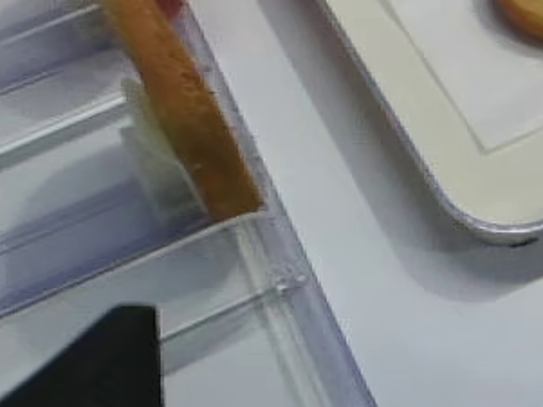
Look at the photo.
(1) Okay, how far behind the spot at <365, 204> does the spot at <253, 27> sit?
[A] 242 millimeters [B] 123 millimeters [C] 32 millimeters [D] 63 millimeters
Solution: D
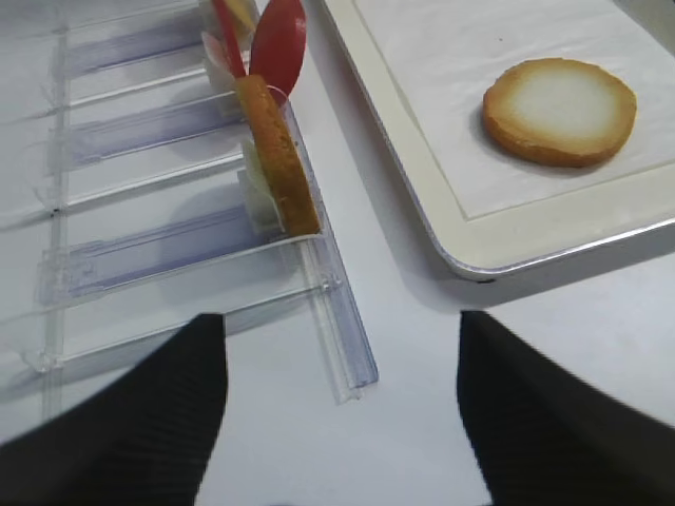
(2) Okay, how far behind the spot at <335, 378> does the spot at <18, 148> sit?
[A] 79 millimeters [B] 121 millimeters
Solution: B
